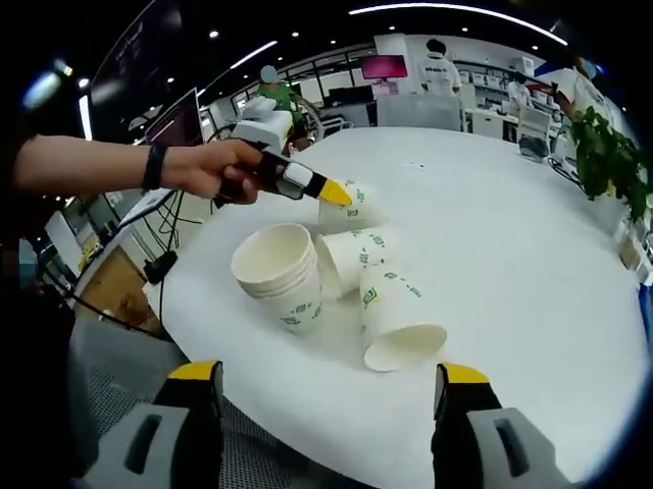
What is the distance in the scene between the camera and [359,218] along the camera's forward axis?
28.9 centimetres

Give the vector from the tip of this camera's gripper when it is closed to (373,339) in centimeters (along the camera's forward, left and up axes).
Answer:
(1.6, -2.2, -0.3)

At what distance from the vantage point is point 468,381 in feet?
0.232

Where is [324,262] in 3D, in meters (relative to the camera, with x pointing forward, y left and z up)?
(0.230, 0.003, -0.004)

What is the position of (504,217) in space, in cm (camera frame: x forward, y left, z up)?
(28.3, -31.7, 7.4)

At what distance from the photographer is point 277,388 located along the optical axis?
0.600 feet

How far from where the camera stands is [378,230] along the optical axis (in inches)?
9.41

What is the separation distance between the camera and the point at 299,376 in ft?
0.623

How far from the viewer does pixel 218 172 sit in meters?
0.223

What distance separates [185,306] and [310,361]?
246 millimetres

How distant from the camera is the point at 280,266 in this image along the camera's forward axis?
0.209m

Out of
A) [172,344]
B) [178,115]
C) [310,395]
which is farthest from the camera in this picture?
[178,115]

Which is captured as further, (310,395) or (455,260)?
(455,260)

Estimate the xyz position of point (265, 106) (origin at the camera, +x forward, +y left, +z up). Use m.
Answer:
(0.212, 0.078, 0.192)

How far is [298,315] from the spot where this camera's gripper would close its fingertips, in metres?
0.075

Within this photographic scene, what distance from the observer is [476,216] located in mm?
300

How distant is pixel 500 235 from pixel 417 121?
0.869m

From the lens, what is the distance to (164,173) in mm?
185

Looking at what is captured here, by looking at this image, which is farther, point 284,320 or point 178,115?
point 178,115

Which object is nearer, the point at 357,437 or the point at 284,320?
the point at 357,437

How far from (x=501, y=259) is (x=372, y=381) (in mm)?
236

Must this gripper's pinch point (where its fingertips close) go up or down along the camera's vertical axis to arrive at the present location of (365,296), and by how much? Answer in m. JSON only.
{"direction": "up", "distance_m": 0.021}

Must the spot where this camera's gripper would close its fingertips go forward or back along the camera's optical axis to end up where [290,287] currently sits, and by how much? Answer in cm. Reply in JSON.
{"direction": "forward", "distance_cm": 3.6}

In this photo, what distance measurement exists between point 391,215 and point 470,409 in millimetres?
329

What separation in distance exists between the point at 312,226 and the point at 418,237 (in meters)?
0.181

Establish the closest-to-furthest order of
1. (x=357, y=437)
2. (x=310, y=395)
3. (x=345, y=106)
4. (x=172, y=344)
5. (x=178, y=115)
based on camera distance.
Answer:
1. (x=357, y=437)
2. (x=310, y=395)
3. (x=172, y=344)
4. (x=178, y=115)
5. (x=345, y=106)

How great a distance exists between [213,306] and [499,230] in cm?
46.7
